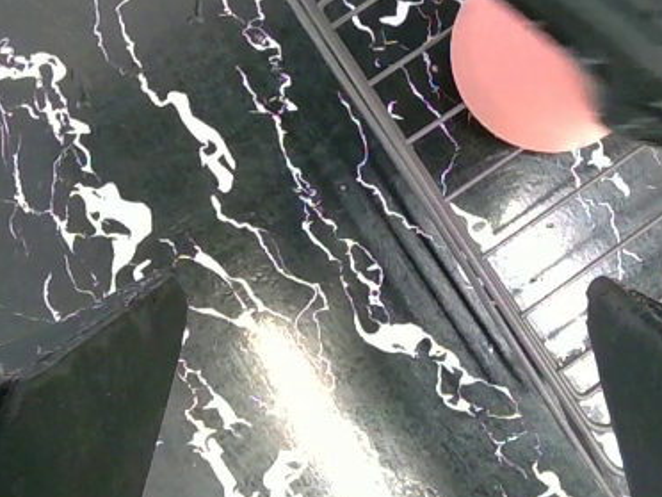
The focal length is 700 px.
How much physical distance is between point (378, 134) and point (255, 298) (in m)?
0.10

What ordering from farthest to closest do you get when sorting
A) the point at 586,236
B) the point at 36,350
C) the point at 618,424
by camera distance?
1. the point at 586,236
2. the point at 618,424
3. the point at 36,350

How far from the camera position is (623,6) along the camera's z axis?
114 millimetres

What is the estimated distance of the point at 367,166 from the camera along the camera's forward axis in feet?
1.06

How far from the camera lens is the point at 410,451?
32.7 centimetres

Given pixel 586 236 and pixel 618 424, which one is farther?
pixel 586 236

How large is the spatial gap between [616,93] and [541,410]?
193mm

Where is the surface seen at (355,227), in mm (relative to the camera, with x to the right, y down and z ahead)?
(12, -10, 325)

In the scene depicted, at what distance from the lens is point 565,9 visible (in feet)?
0.37

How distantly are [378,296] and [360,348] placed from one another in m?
0.03

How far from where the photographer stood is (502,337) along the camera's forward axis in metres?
0.32

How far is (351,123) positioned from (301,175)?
34 millimetres

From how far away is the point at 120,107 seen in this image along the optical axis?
12.93 inches

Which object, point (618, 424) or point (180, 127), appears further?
point (180, 127)

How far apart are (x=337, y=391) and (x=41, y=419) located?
24.1cm

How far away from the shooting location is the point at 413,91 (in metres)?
0.32

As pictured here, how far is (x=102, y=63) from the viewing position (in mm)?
328

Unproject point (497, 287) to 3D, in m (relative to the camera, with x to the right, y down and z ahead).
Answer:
(0.078, 0.018, 0.321)

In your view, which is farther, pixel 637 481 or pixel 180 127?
pixel 180 127

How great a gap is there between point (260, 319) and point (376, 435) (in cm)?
7.6

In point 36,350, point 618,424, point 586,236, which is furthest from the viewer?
point 586,236

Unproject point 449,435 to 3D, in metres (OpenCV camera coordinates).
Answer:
(0.056, 0.087, 0.326)

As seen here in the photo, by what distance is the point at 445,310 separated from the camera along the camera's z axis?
324mm
